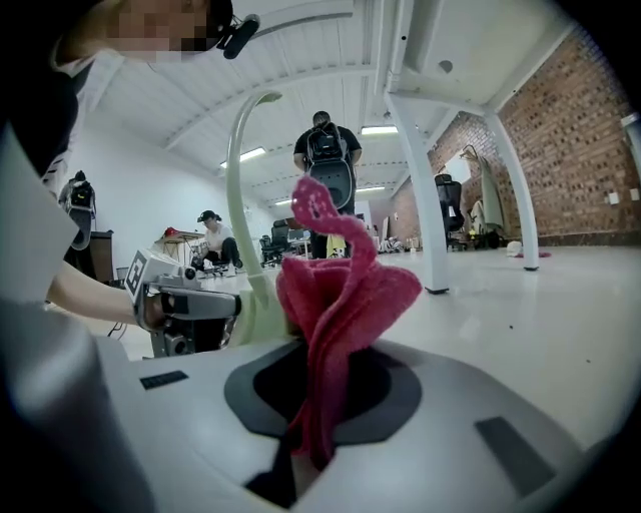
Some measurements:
Input: Is the spot at pixel column 341, row 344 out past 0.2m from the camera?
A. Yes B. No
Output: B. No
Input: Estimate the distance from the camera to the spot at pixel column 217, row 310.
A. 0.13m B. 0.23m
Output: A. 0.13m
Input: Checking: how far is the spot at pixel column 223, row 204 from the spot at pixel column 217, row 310?
A. 10.28m B. 4.97m
Output: B. 4.97m
